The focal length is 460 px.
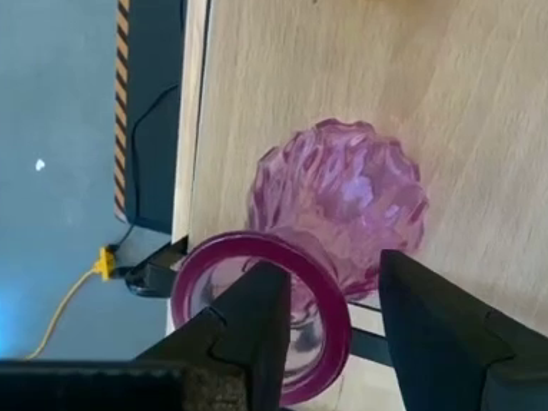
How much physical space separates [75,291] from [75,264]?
10.7cm

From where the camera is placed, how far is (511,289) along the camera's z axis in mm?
178

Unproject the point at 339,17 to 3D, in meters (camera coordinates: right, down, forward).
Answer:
(0.025, -0.071, 0.172)

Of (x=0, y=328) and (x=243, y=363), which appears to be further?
(x=0, y=328)

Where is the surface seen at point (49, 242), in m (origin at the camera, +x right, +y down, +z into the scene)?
(-0.769, 0.126, 1.635)

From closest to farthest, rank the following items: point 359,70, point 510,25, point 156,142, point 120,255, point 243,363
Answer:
1. point 243,363
2. point 510,25
3. point 359,70
4. point 156,142
5. point 120,255

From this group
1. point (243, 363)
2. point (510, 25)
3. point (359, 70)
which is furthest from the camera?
point (359, 70)

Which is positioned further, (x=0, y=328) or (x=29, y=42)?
(x=0, y=328)

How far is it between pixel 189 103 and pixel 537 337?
1.074 feet

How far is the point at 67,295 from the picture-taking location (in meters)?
1.679

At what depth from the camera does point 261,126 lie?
195 mm

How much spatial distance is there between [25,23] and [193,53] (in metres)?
1.329

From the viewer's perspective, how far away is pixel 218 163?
0.679 feet

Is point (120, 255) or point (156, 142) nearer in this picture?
point (156, 142)

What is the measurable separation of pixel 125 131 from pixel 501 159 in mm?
1339

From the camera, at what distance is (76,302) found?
1.671 m

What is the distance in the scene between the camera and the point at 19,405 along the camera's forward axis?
1.43 inches

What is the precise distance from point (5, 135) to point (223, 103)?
5.331 feet

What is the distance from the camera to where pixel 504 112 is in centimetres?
16.1

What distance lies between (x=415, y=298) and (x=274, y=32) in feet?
0.441

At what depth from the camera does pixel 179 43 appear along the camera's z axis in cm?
122.3

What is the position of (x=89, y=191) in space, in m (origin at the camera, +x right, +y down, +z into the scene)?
(-0.584, -0.047, 1.504)

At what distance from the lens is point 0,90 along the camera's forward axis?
4.961 feet
